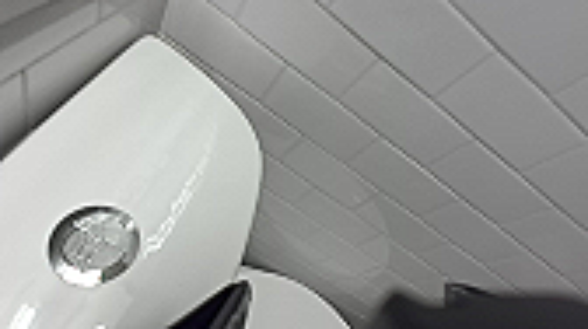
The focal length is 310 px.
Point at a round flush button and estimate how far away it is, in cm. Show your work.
Position in the image: (92, 246)
Edges: (94, 208), (94, 285)
Size in pixels = 285 - 208 = 77 px
Actual size ≈ 6.0 cm
Distance from the camera = focal length · actual size / size in pixels = 310 · 6.0 / 77 = 24.2 cm
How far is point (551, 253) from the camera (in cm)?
46.9
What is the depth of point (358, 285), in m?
0.728
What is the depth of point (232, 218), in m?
0.315
